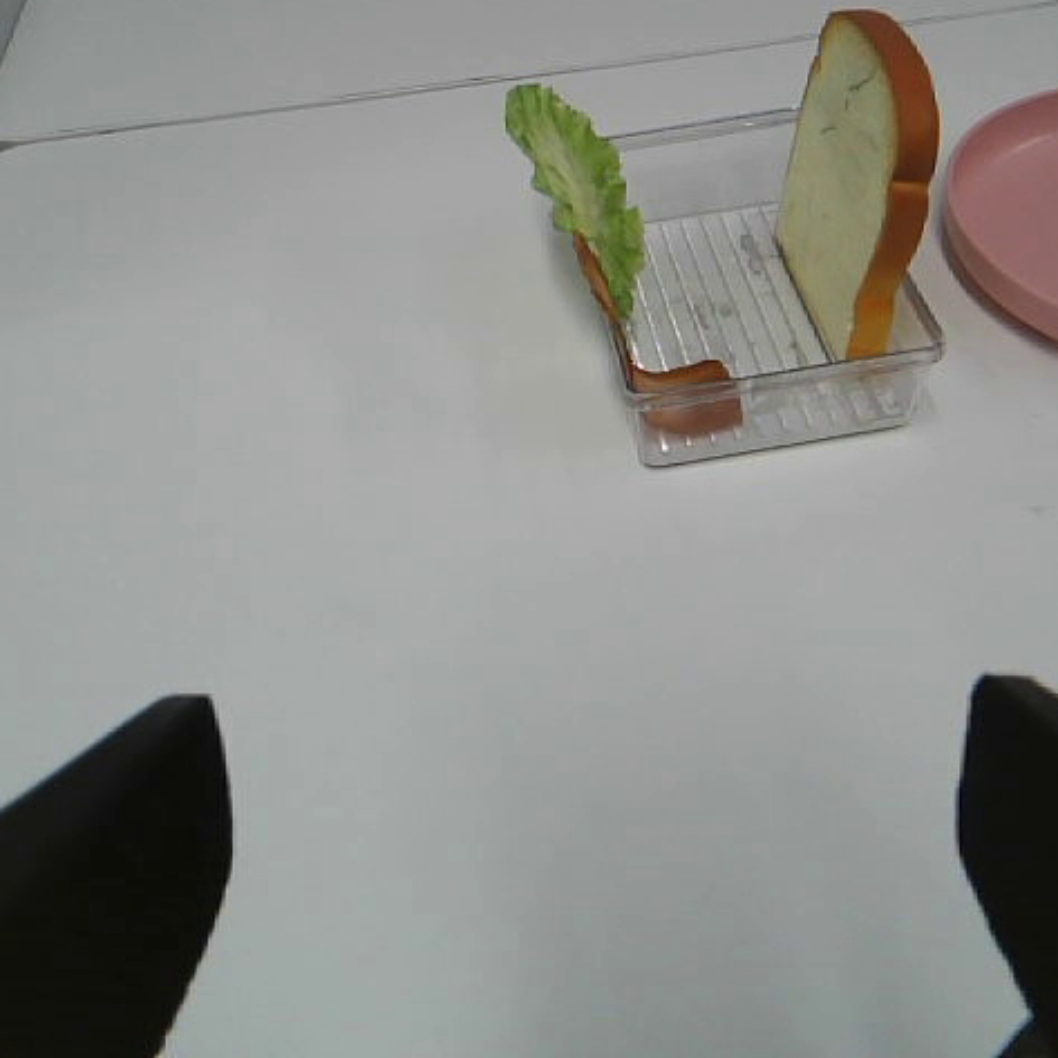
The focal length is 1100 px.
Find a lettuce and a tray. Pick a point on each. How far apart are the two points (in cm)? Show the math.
Lettuce: at (578, 164), depth ≈ 51.9 cm
Tray: at (716, 298), depth ≈ 55.0 cm
Difference in the image plane ≈ 9.0 cm
Depth difference = 55.0 - 51.9 = 3.1 cm
Total distance = √(difference in the image plane² + depth difference²) = √(9.0² + 3.1²) = 9.5 cm
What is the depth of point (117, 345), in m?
0.547
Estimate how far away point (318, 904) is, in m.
0.360
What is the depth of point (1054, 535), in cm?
44.2
